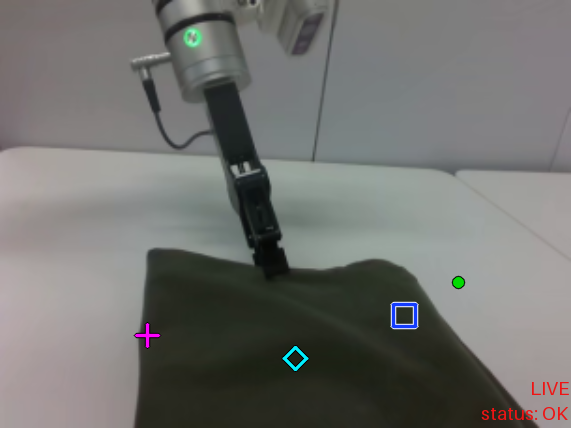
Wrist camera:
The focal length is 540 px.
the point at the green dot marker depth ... 0.487m
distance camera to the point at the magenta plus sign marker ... 0.354m
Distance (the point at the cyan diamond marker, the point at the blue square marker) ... 0.105m
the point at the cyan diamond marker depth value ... 0.342m
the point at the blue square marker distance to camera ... 0.406m
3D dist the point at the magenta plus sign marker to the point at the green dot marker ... 0.279m
